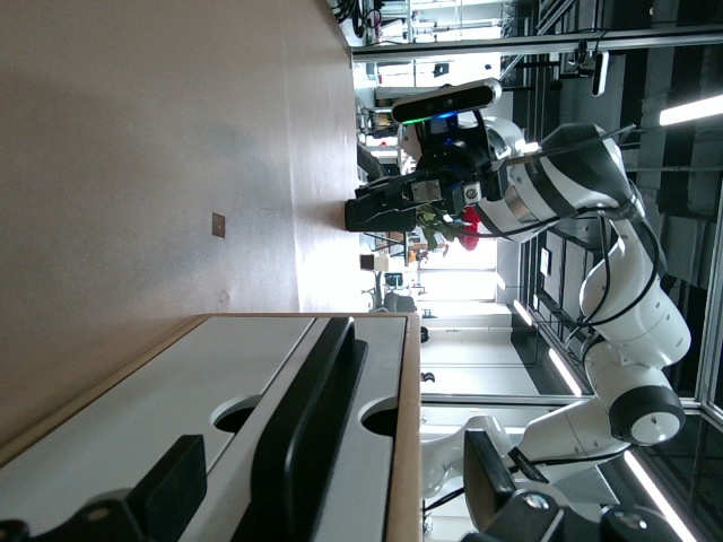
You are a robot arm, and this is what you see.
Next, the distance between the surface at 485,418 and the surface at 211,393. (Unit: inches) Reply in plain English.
About 30.7 inches apart.
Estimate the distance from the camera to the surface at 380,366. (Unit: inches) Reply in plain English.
About 11.7 inches from the camera.
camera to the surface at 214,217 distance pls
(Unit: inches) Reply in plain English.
The surface at 214,217 sits about 17.5 inches away.
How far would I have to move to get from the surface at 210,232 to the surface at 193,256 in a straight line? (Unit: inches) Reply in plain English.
~1.7 inches
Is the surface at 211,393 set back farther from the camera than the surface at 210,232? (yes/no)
no
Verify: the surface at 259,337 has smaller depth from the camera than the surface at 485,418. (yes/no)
yes
